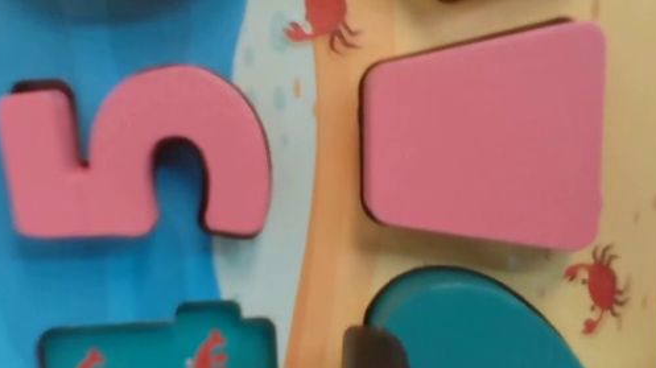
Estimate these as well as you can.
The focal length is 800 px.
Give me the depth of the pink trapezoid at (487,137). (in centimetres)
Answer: 11.3 centimetres
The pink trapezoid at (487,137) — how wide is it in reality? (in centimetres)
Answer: 3.3 centimetres
